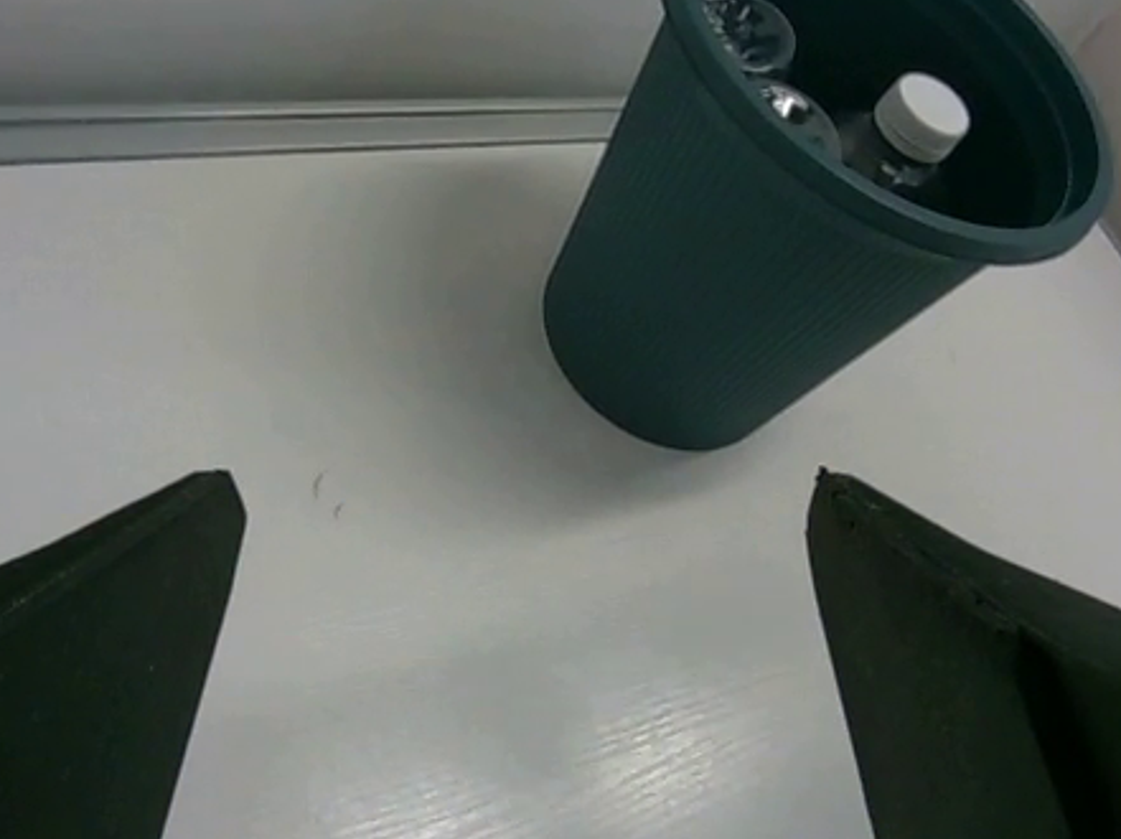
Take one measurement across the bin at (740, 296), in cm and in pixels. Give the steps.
Real size ≈ 19.9 cm
Edges: (616, 122), (1033, 261)
Size in the image = sqrt((1033 - 616)^2 + (261 - 122)^2) = 440 px
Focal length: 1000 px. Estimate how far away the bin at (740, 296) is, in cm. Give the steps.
Distance = focal length * real size / size in the image = 1000 * 19.9 / 440 = 45.2 cm
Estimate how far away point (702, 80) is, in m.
0.394
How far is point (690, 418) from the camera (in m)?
0.559
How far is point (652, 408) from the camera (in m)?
0.559
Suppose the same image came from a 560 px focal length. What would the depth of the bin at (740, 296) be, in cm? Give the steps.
Distance = focal length * real size / size in the image = 560 * 19.9 / 440 = 25.3 cm
